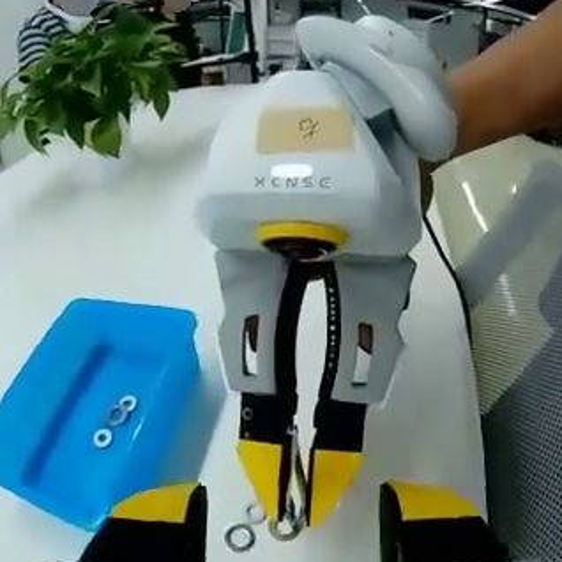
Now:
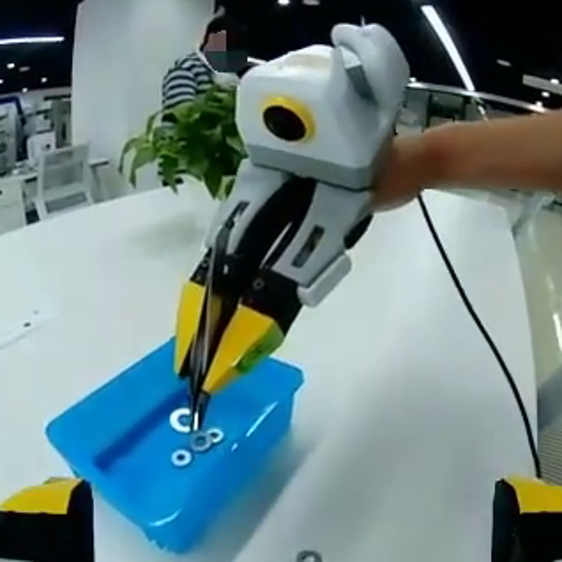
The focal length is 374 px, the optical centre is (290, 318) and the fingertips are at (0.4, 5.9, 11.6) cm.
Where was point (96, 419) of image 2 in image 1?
[15, 427]
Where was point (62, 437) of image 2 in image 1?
out of view
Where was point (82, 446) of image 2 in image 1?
[8, 461]
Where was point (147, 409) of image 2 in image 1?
[59, 396]
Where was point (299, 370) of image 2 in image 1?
[190, 312]
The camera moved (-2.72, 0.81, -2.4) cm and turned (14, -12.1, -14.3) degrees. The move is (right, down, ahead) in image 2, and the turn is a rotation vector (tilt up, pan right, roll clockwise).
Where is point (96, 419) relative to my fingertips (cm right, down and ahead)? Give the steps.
In image 1: (15, 427)
Lens distortion: too large to triangulate
Estimated depth: about 24.8 cm
Right of the camera: about -14.7 cm
Down from the camera: about 7.7 cm
Offset = (right, down, depth) - fingertips = (-14.7, 7.7, 24.8) - (0.4, 5.9, 11.6) = (-15.1, 1.8, 13.2) cm
Between the fingers? no
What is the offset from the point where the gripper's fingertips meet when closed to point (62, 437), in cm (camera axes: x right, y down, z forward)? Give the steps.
In image 1: out of view, so can't triangulate
Estimated depth: about 21.8 cm
Right of the camera: about -16.0 cm
Down from the camera: about 8.4 cm
Offset = (right, down, depth) - fingertips = (-16.0, 8.4, 21.8) - (0.4, 5.9, 11.6) = (-16.4, 2.5, 10.2) cm
Between the fingers? no
